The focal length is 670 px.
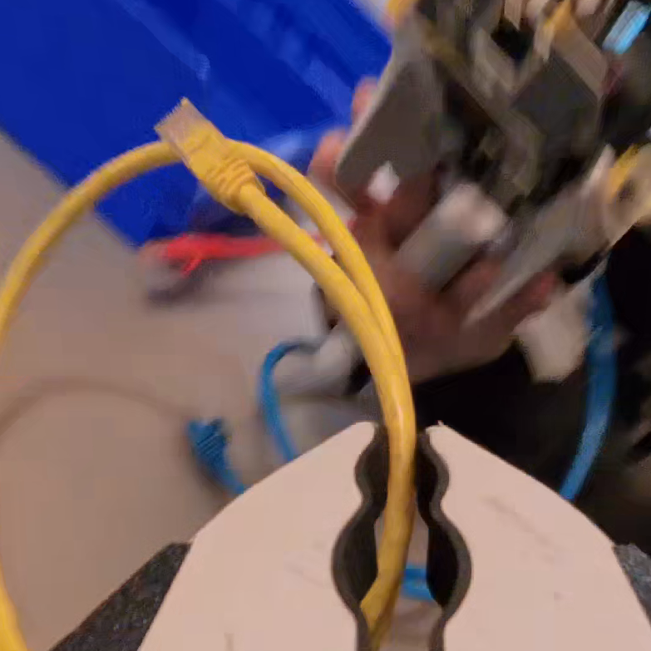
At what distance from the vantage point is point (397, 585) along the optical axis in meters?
0.12

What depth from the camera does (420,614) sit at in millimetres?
300

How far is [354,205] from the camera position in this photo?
0.31 meters

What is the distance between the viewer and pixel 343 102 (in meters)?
0.50

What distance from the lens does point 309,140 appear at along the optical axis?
425mm
